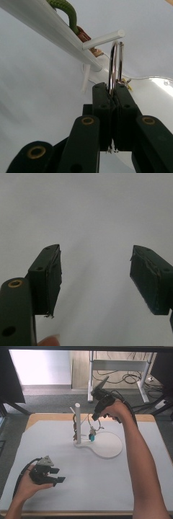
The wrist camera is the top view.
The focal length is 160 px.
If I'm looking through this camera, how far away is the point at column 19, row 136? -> The point at column 19, row 136 sits about 34.6 centimeters away.
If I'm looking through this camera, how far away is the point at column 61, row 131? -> The point at column 61, row 131 sits about 32.0 centimeters away.
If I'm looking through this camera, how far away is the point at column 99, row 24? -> The point at column 99, row 24 sits about 30.6 centimeters away.
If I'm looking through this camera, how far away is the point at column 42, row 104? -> The point at column 42, row 104 sits about 33.4 centimeters away.
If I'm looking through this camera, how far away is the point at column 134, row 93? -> The point at column 134, row 93 sits about 27.6 centimeters away.
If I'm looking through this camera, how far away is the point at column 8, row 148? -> The point at column 8, row 148 sits about 35.3 centimeters away.
